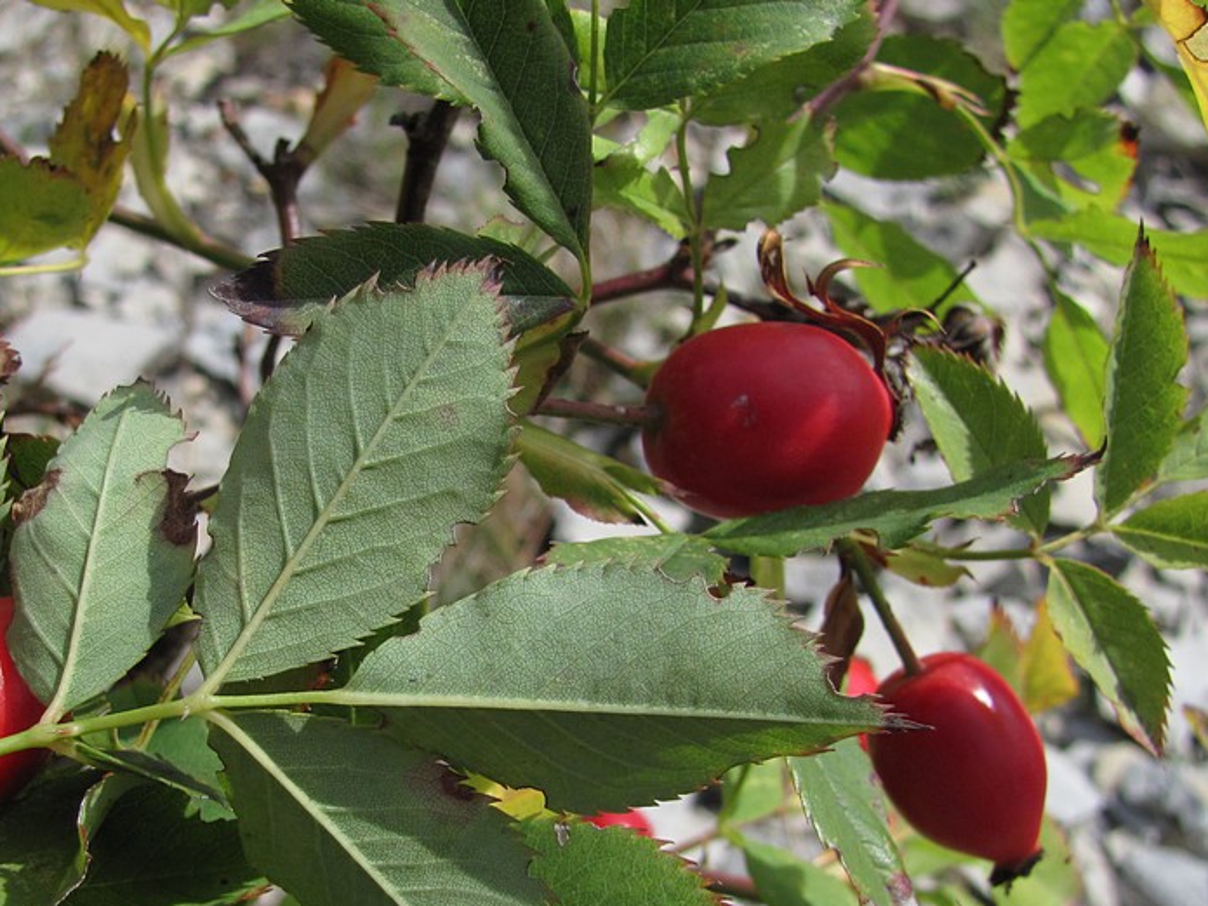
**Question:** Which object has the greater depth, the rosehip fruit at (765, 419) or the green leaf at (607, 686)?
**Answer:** rosehip fruit

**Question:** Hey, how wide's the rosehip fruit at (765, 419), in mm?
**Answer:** 15

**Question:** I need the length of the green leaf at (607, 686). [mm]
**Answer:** 32

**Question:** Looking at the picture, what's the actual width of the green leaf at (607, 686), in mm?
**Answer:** 15

